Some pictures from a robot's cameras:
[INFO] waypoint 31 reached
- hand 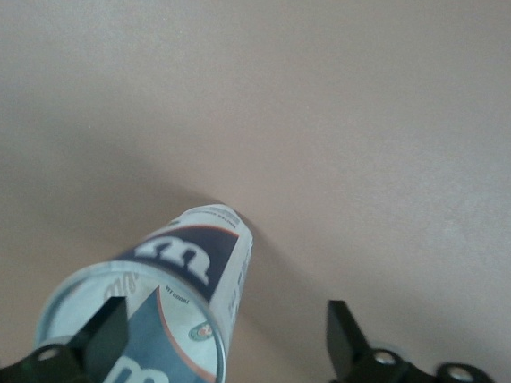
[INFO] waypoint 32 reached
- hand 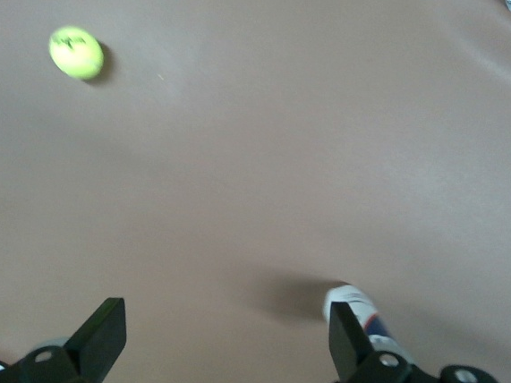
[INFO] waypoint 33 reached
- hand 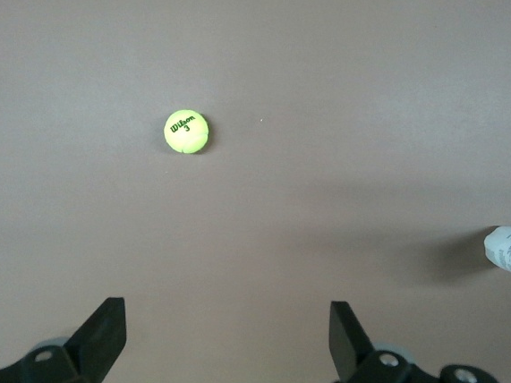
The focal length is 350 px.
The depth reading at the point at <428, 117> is 23.0 inches.
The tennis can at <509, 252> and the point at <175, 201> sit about 21.4 inches from each other.
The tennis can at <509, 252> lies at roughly 21.4 inches from the camera.
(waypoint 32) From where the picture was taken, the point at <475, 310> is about 22.7 inches away.
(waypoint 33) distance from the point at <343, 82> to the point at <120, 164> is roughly 15.7 inches
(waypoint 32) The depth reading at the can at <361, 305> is 20.0 inches.
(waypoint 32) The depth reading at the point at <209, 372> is 24.0 inches.
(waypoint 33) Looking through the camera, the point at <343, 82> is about 22.5 inches away.
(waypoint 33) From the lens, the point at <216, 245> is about 23.8 inches away.
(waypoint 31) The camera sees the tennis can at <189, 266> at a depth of 6.3 inches.
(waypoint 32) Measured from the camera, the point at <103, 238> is 22.9 inches away.
